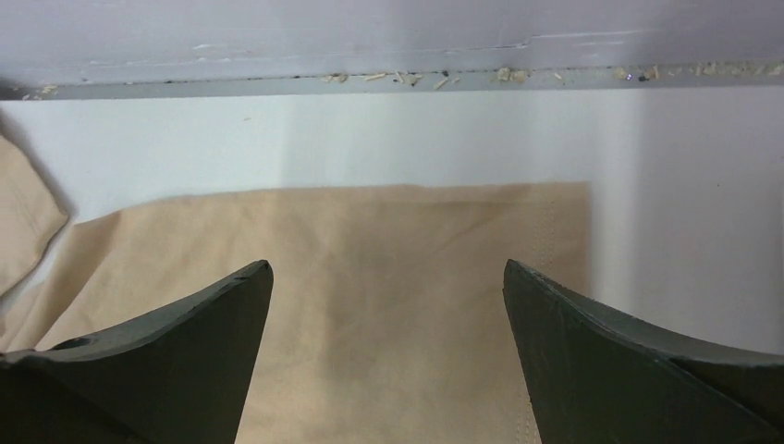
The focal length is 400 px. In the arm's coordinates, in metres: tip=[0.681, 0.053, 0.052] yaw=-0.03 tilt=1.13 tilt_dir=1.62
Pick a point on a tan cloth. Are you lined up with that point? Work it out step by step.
Tan cloth: pixel (370, 240)
Going straight down, the gripper lands at: (401, 279)
Offset right in the picture ≈ -0.016 m
Offset up in the picture ≈ 0.019 m
Picture right, in the arm's axes = (cos(yaw), sin(yaw)) = (cos(-0.03), sin(-0.03)) = (1.000, -0.030)
Picture up, in the arm's axes = (-sin(yaw), cos(yaw)) = (0.030, 1.000)
Move = offset right * picture right + offset up * picture up = -0.016 * (1.000, -0.030) + 0.019 * (0.030, 1.000) = (-0.015, 0.019) m
New position = tip + move = (0.681, 0.053) + (-0.015, 0.019) = (0.666, 0.072) m
Length of the move = sqrt((-0.015)^2 + 0.019^2) = 0.024 m
Lined up (within 0.02 m)? 0.024 >= 0.02, so no
